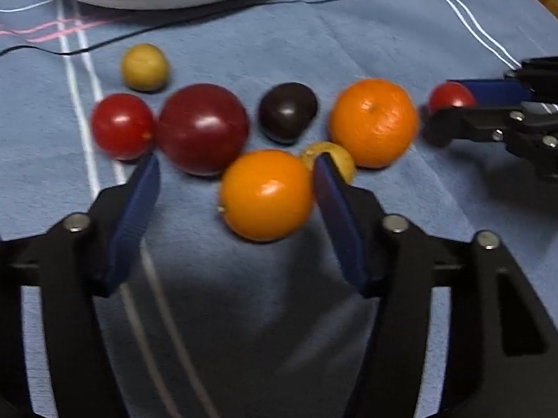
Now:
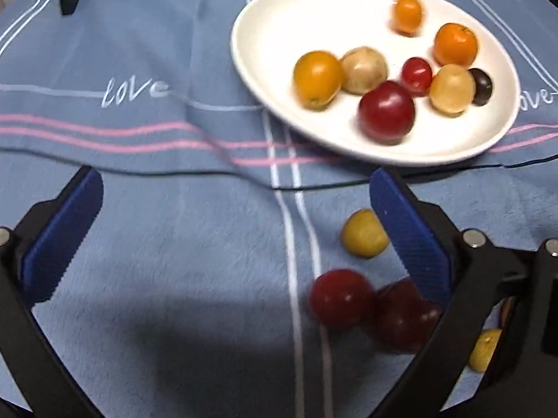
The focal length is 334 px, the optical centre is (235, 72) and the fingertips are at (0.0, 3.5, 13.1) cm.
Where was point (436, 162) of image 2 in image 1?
out of view
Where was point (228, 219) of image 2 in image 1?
[23, 85]
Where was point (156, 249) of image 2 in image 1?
out of view
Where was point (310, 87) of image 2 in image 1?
out of view
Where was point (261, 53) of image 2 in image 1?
out of view
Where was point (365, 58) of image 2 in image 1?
out of view
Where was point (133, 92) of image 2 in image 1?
out of view
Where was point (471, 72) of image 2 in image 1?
out of view
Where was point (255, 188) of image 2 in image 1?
[44, 53]
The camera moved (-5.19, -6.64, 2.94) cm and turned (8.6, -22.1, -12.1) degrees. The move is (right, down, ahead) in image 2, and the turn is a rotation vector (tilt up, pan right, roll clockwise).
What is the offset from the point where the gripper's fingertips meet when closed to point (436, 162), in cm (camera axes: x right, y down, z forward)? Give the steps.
Match in image 1: out of view, so can't triangulate
Estimated depth ~ 16.0 cm
Right of the camera ~ 11.5 cm
Down from the camera ~ 5.1 cm
Offset = (right, down, depth) - fingertips = (11.5, 5.1, 16.0) - (0.0, 3.5, 13.1) = (11.5, 1.6, 2.9) cm
Between the fingers? no
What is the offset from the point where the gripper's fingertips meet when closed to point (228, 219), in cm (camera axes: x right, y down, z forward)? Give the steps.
Match in image 1: (23, 85)
Lens distortion: too large to triangulate
Estimated depth ~ 17.7 cm
Right of the camera ~ -0.4 cm
Down from the camera ~ 8.4 cm
Offset = (right, down, depth) - fingertips = (-0.4, 8.4, 17.7) - (0.0, 3.5, 13.1) = (-0.4, 4.9, 4.6) cm
Between the fingers? no
